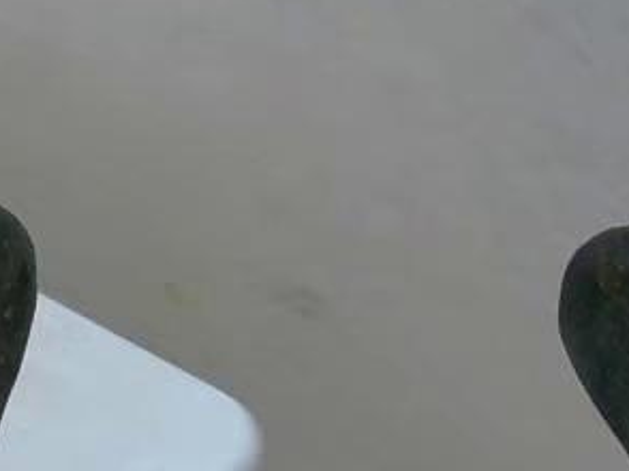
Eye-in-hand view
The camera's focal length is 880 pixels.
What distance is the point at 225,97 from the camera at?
38.5 centimetres
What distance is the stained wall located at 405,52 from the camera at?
34.4 centimetres
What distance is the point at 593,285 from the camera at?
9.9 centimetres
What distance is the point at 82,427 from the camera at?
25.1 centimetres
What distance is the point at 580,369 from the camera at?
10.3 centimetres
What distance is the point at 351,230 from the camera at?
38.3 centimetres
